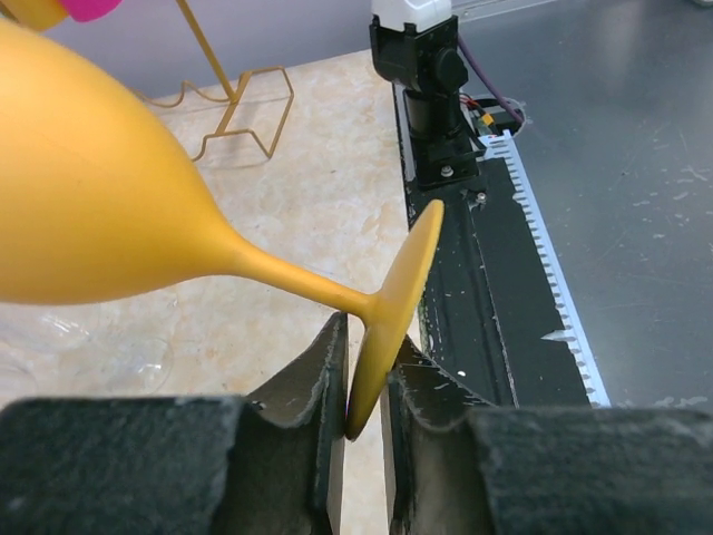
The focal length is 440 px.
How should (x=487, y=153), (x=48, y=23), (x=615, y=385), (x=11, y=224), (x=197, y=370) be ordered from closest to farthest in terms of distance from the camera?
(x=11, y=224), (x=615, y=385), (x=197, y=370), (x=487, y=153), (x=48, y=23)

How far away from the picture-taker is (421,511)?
6.1cm

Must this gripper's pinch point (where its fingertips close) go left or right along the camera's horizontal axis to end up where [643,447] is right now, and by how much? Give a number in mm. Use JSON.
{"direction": "right", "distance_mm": 20}

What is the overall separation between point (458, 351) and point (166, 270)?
0.983ft

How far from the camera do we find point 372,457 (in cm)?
34.2

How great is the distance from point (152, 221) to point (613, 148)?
497 millimetres

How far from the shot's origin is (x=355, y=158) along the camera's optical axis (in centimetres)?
55.5

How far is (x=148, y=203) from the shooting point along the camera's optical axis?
109mm

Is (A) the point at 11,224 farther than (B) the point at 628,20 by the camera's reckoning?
No

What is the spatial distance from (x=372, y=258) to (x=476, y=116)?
24.1 centimetres

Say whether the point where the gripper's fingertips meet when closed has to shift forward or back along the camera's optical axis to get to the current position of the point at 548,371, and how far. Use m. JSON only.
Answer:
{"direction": "forward", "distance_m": 0.196}

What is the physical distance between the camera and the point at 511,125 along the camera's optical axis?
52.3cm

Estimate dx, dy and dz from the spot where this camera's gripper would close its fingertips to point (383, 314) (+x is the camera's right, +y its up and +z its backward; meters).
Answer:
(0.005, 0.006, 0.030)

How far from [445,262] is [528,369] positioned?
0.130 meters

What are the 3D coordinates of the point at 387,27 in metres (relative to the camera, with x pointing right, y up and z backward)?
(0.024, 0.232, -0.416)

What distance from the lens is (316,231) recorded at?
49.7 centimetres

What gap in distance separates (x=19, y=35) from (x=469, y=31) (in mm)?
693

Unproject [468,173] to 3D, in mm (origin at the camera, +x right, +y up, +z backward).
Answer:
(118, 106, -483)

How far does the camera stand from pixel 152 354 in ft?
1.462

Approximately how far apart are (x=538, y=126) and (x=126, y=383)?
53.4cm

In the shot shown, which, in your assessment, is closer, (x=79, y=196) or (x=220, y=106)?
(x=79, y=196)

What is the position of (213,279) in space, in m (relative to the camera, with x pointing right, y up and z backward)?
(-0.167, -0.012, -0.488)

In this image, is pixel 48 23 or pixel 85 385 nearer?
pixel 85 385

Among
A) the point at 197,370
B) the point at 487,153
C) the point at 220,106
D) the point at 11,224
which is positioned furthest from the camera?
the point at 220,106

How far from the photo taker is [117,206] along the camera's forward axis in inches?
4.12

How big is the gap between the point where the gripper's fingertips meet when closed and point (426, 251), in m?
0.047

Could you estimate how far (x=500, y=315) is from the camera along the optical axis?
1.253ft
